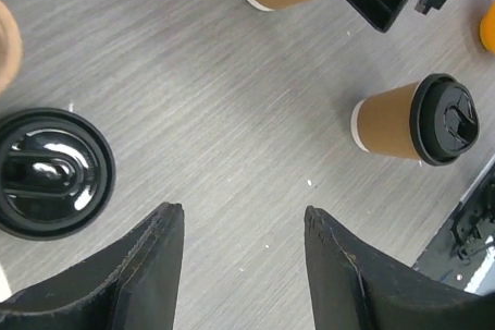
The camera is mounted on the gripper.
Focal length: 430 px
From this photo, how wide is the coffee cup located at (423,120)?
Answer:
0.078 m
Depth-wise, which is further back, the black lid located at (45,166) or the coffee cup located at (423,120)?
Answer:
The coffee cup
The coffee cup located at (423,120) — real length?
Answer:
0.121 m
